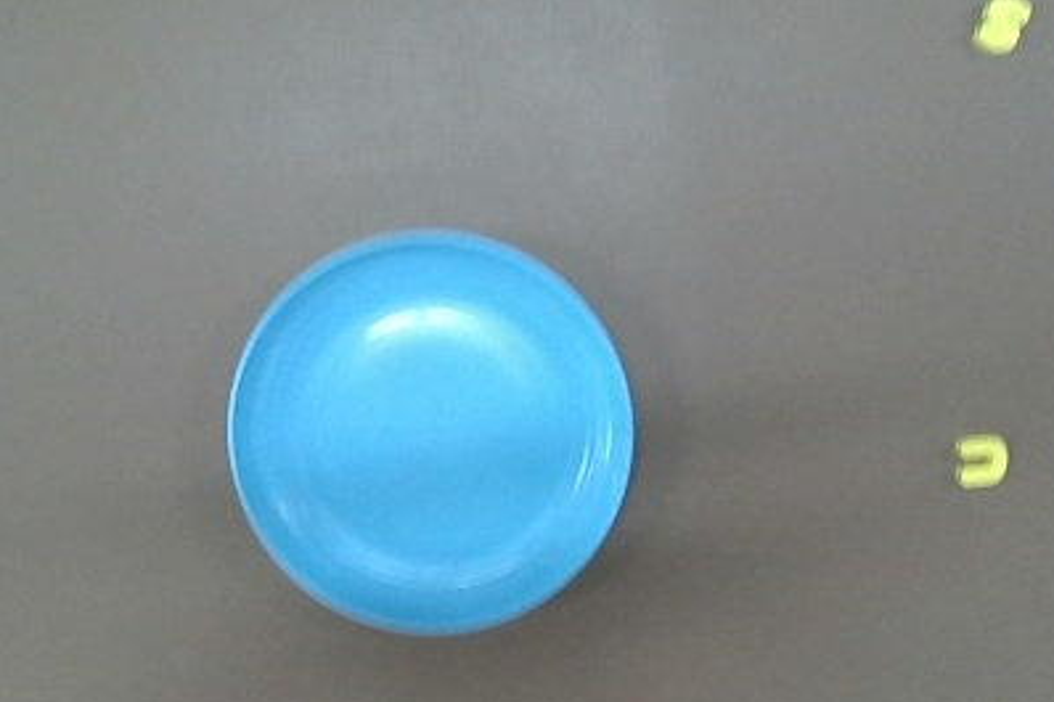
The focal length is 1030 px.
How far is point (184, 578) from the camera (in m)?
0.54
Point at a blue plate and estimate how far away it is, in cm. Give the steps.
Location: (432, 433)
Opposite edges: (231, 433), (631, 433)
Apparent size = 631 - 231 = 400 px
Physical size ~ 19.6 cm
Distance = focal length * physical size / apparent size = 1030 * 19.6 / 400 = 50.5 cm
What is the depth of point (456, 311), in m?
0.51
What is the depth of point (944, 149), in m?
0.50
